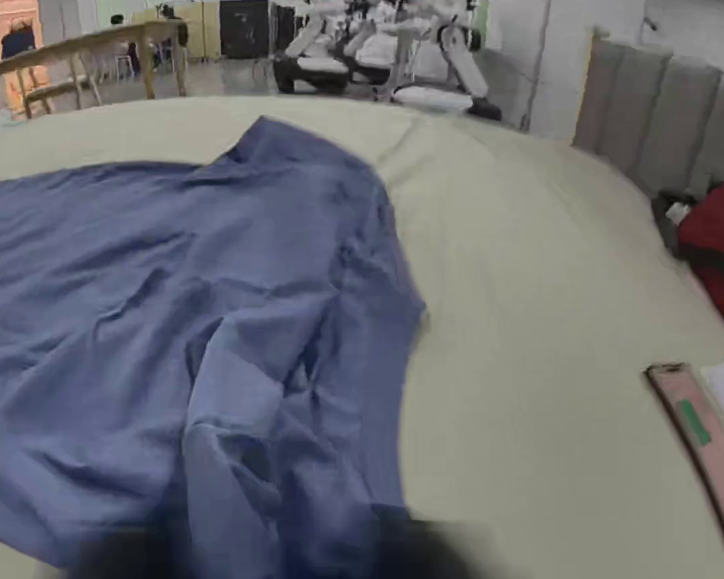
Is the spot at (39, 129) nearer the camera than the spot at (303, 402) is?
No
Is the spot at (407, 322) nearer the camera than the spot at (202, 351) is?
No
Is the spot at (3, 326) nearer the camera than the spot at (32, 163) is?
Yes
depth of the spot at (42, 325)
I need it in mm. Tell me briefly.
Maybe 195 millimeters.
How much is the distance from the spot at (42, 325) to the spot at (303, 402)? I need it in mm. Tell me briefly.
Approximately 189 millimeters.
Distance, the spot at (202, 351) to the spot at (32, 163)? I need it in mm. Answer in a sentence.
It comes to 603 millimeters.
